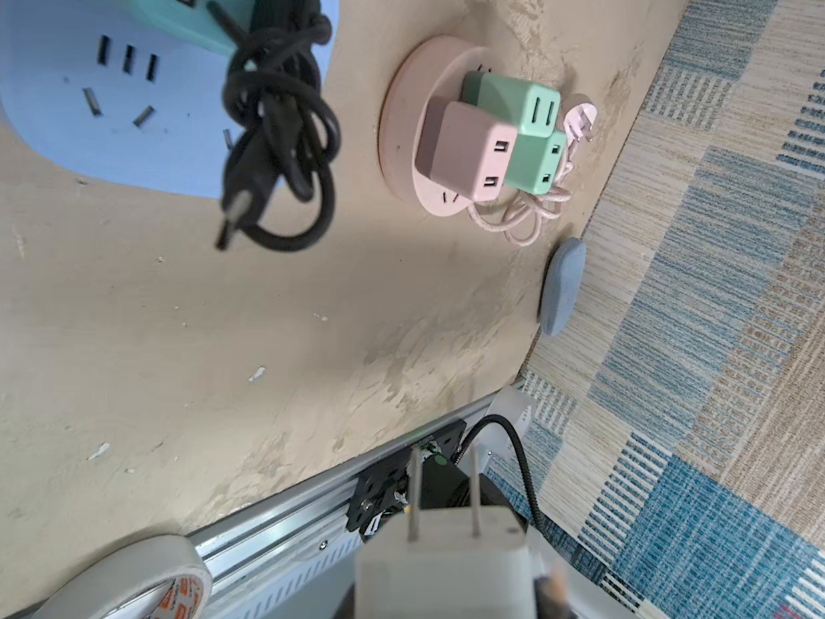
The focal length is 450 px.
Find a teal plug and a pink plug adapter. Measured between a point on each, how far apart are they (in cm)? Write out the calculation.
Teal plug: pixel (518, 101), depth ≈ 25.6 cm
Pink plug adapter: pixel (469, 139), depth ≈ 24.7 cm
Gap across the image ≈ 3.7 cm
Depth gap = 25.6 - 24.7 = 0.9 cm
Distance = √(gap across the image² + depth gap²) = √(3.7² + 0.9²) = 3.8 cm
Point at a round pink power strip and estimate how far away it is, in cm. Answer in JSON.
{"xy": [434, 70], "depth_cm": 25.1}
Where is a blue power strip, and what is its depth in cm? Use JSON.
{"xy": [109, 95], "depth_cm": 14.1}
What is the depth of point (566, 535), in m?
0.746
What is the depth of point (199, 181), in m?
0.177
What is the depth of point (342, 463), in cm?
42.9
